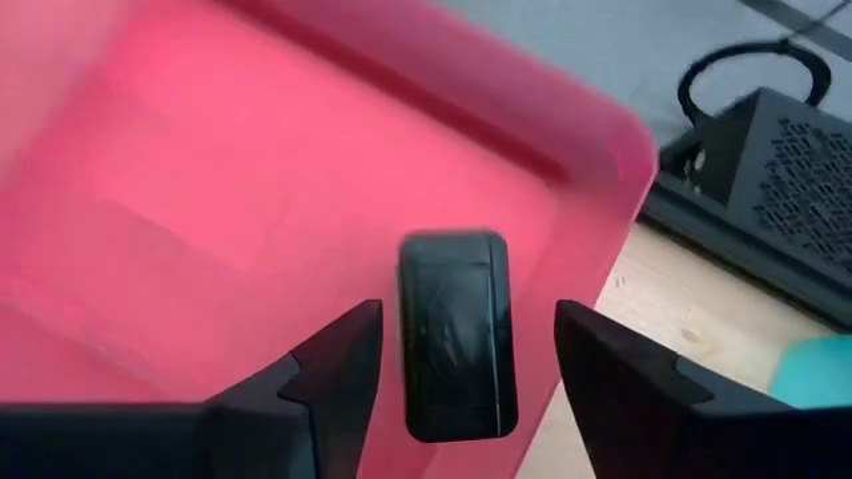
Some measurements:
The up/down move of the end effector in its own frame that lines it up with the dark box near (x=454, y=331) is 0.3 in down.
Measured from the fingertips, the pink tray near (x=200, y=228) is 5.9 in away.
